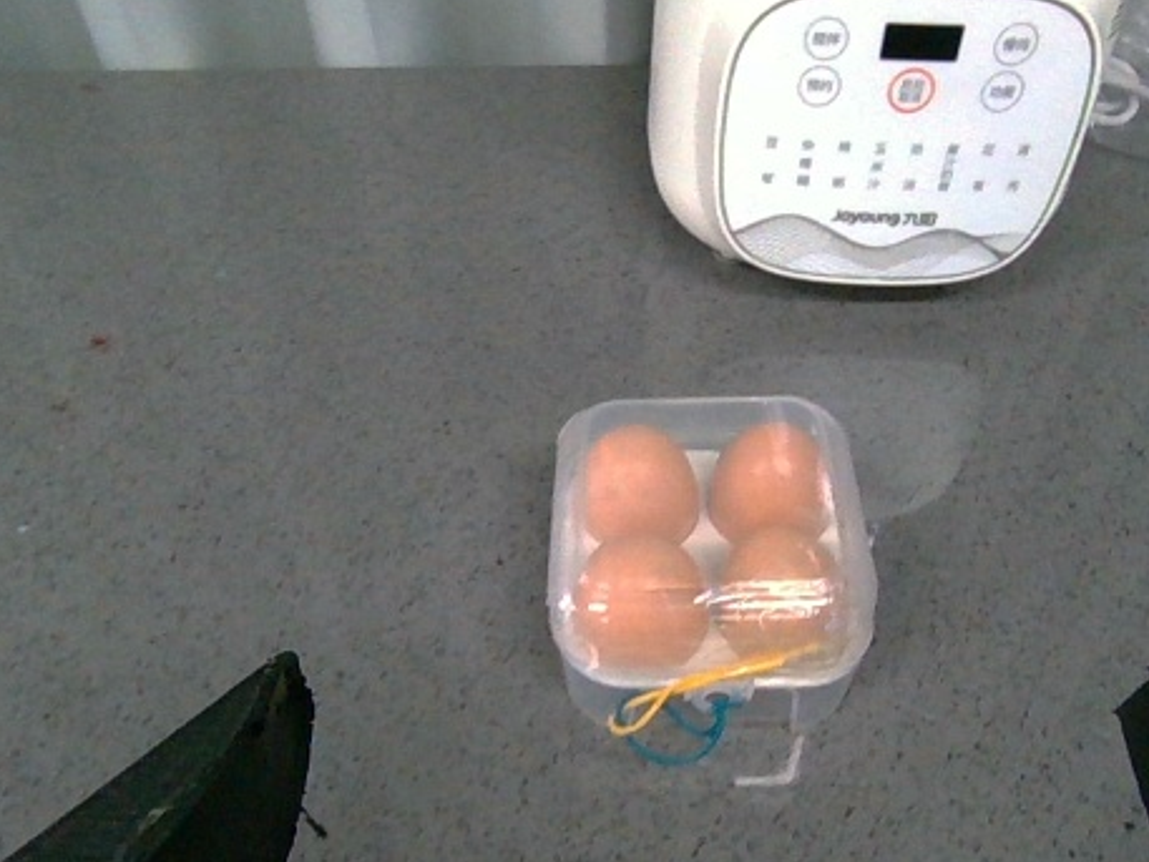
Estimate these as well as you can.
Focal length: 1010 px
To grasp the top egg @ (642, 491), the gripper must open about 3.7 centimeters.
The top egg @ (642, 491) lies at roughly 32.3 centimeters from the camera.
